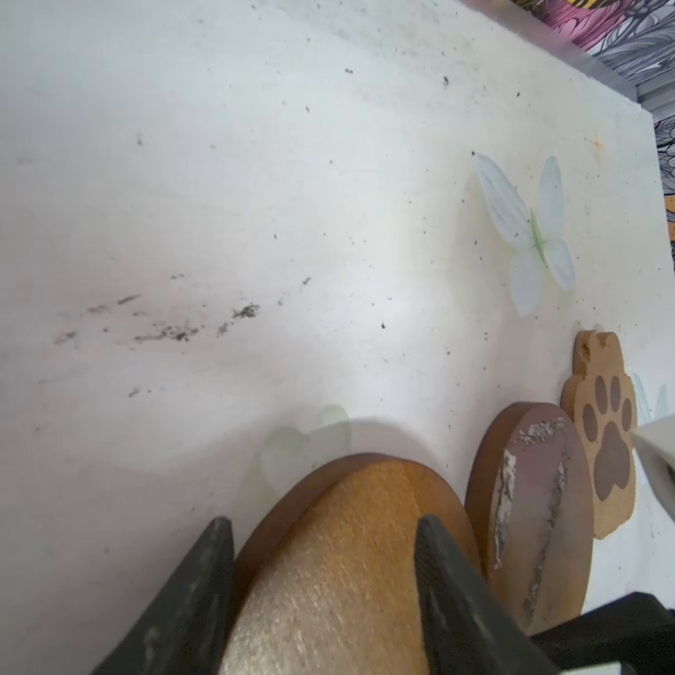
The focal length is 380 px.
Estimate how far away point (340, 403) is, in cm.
12.5
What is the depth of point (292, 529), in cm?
9.8
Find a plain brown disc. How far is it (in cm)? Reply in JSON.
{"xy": [533, 532], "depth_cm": 17.3}
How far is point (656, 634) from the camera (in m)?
0.132
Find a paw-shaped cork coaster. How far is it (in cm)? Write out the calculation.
Position in the image: (597, 392)
Endpoints: (581, 332), (628, 518)
Size in pixels = √((628 − 581)² + (518 − 332)²) = 192 px
True size ≈ 12.9 cm
Distance from the camera = focal length × true size ÷ size in pixels = 380 × 12.9 ÷ 192 = 25.5 cm
